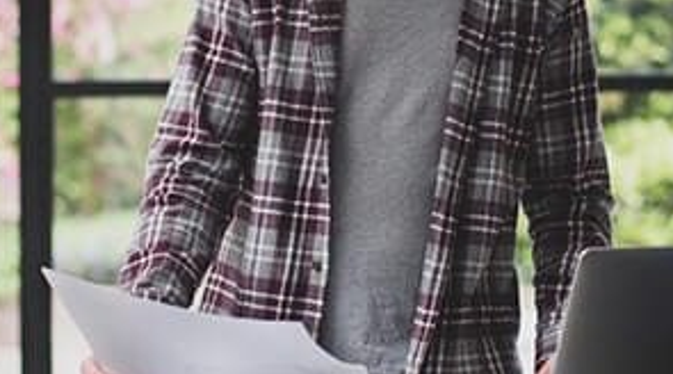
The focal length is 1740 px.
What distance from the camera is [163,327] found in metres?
1.59

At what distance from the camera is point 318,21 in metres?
2.06

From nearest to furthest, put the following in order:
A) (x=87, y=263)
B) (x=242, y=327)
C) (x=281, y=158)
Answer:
(x=242, y=327) → (x=281, y=158) → (x=87, y=263)

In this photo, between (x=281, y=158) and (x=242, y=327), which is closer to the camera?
(x=242, y=327)

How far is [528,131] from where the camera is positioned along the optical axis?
2.13 m

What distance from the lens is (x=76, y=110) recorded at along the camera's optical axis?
12.6 ft

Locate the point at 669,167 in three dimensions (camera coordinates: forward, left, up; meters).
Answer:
(3.89, -0.75, 0.04)

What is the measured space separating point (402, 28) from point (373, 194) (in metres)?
0.21

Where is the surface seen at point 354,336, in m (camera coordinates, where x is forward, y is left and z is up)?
(2.10, -0.02, -0.18)

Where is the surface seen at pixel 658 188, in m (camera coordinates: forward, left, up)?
(3.91, -0.72, 0.00)

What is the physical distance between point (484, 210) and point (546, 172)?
0.12m

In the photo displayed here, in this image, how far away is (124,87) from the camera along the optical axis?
12.5 feet

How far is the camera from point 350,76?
2095 millimetres

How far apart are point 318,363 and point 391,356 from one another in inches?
20.0

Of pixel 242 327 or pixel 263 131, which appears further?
pixel 263 131

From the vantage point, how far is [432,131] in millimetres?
2082

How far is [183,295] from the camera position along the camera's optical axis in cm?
195

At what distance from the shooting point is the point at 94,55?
3838 millimetres

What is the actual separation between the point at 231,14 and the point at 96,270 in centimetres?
205

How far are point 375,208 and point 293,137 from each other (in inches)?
5.3

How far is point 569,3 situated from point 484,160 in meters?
0.23

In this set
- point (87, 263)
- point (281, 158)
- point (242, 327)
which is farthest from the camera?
point (87, 263)

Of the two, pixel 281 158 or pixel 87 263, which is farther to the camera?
pixel 87 263
